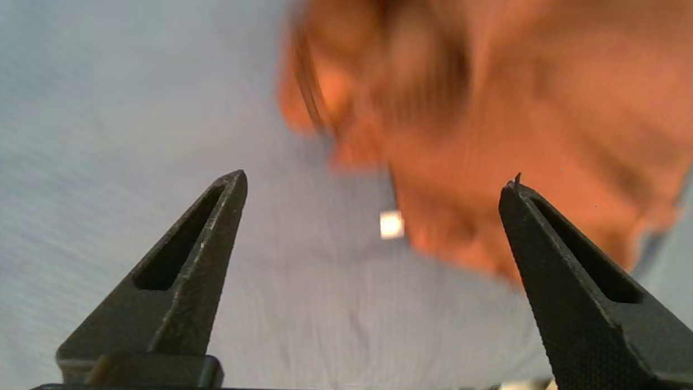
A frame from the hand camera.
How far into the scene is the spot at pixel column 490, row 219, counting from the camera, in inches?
9.5 inches
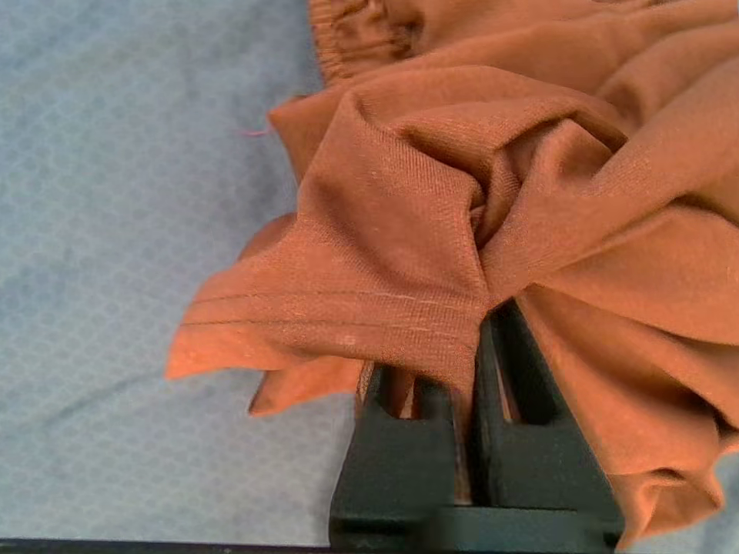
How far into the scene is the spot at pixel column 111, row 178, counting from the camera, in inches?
8.9 inches
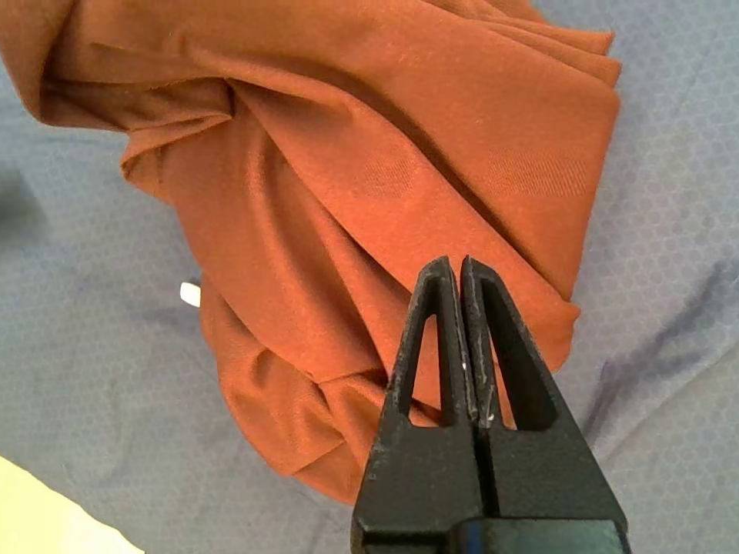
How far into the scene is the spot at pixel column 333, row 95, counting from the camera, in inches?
7.4 inches
